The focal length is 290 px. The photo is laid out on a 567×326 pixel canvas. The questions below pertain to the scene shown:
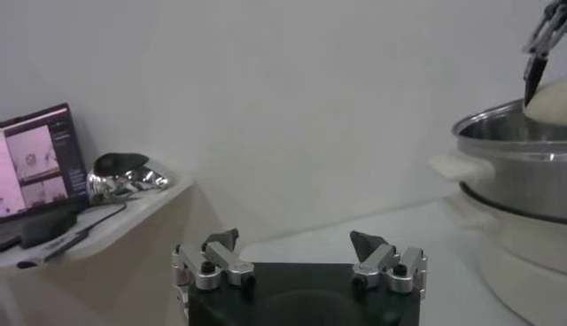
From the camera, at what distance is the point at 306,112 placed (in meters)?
0.658

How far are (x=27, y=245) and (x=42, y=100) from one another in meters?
0.416

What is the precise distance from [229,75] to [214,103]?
7.1cm

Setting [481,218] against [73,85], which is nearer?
[481,218]

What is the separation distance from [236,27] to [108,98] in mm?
355

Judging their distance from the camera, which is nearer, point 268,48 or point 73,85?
point 268,48

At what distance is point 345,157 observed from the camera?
0.671m

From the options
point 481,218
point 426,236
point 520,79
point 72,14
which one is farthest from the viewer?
point 72,14

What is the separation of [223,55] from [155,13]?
178 millimetres

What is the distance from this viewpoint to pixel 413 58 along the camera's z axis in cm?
61.1

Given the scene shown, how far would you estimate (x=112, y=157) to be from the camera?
66.0 cm

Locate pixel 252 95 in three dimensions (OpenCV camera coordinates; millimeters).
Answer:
(-72, -156, 661)

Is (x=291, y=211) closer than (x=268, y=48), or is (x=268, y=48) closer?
(x=268, y=48)

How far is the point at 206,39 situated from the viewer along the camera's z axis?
64.5cm

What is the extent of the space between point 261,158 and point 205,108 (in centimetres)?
17.5

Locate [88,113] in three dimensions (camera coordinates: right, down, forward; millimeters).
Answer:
(-485, -124, 712)

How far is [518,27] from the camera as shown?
1.899ft

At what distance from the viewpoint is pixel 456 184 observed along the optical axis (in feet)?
2.141

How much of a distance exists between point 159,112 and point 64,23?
11.61 inches

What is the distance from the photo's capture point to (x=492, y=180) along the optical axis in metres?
0.296

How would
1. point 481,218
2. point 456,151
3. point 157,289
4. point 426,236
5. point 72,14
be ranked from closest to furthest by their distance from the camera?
point 481,218 → point 456,151 → point 426,236 → point 72,14 → point 157,289

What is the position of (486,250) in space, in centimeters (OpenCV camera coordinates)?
(24.9, 10.6, 35.6)

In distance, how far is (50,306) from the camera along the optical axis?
34.18 inches
